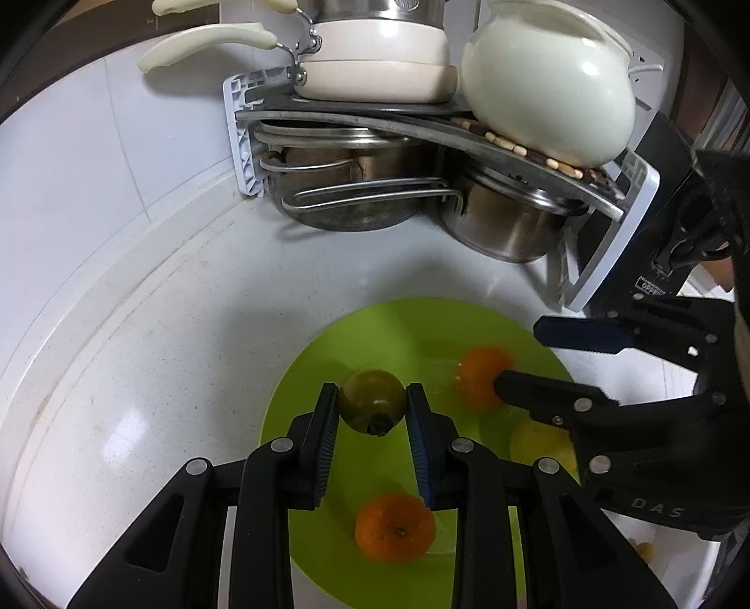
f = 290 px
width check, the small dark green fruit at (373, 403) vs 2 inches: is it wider Nope
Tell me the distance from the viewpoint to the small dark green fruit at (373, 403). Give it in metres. ~0.104 metres
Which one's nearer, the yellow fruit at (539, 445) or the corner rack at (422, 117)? The yellow fruit
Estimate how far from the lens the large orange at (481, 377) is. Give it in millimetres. ~158 millimetres
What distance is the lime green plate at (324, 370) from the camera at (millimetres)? ~180 millimetres
